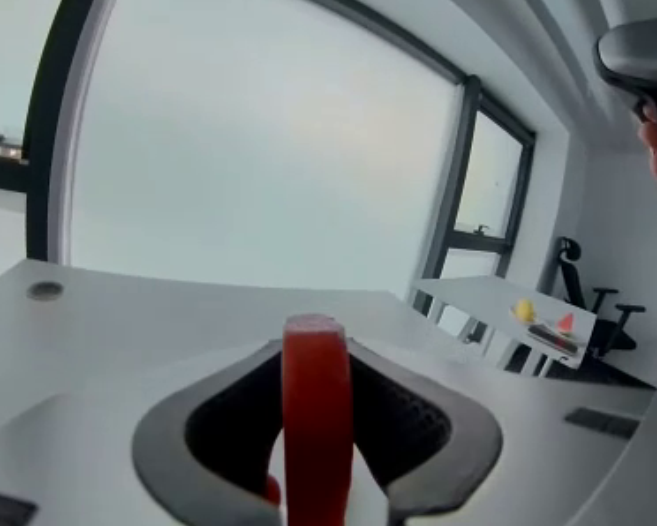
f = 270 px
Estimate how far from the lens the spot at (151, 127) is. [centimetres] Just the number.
64.0
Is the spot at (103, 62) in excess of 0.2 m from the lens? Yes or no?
yes
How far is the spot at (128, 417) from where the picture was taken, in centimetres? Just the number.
23.2
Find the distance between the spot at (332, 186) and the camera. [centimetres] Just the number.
102.1
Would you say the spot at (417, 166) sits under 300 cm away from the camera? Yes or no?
yes
